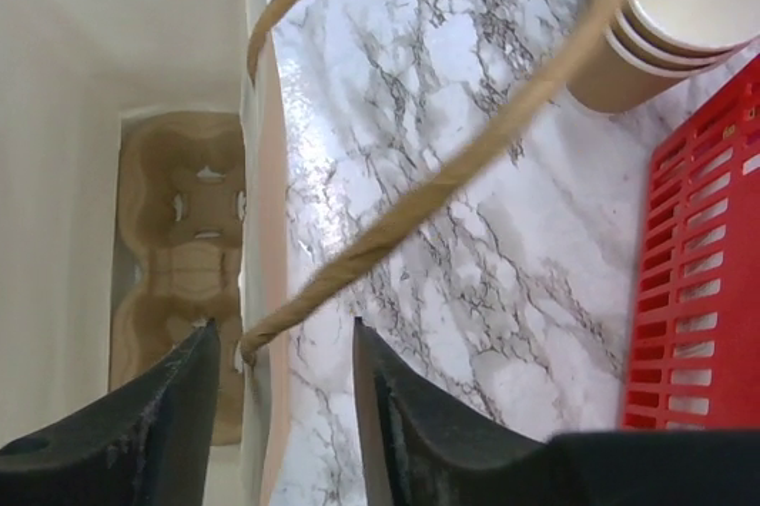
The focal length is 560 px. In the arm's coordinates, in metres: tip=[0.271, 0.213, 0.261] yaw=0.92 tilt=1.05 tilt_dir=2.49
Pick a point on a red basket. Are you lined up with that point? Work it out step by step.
Red basket: at (695, 342)
Where the gripper would land, going straight down: (298, 356)
Error right in the picture: about 0.218 m
Error up in the picture: about 0.003 m
Picture right, in the arm's axes = (cos(yaw), sin(yaw)) = (cos(0.92), sin(0.92)) = (0.606, 0.796)
Picture up, in the arm's axes = (-sin(yaw), cos(yaw)) = (-0.796, 0.606)
Move = error right * picture right + error up * picture up = 0.218 * (0.606, 0.796) + 0.003 * (-0.796, 0.606) = (0.130, 0.175) m
New position = tip + move = (0.271, 0.213) + (0.130, 0.175) = (0.401, 0.388) m
Length of the move = sqrt(0.130^2 + 0.175^2) = 0.218 m
Lined up (within 0.02 m)? 0.218 >= 0.02, so no
